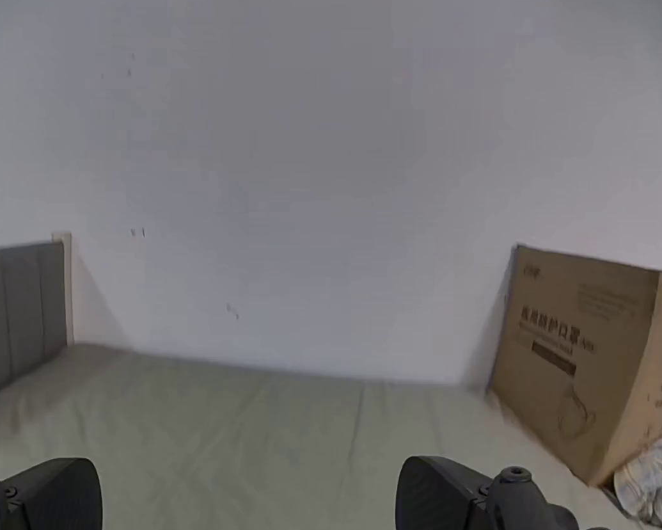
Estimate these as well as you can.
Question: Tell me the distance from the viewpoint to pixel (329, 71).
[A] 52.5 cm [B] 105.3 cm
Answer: B

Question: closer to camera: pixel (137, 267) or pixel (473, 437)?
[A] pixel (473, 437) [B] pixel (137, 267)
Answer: A

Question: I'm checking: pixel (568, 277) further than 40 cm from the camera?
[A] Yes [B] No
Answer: A

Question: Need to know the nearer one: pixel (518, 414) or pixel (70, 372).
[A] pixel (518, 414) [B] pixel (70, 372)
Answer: B

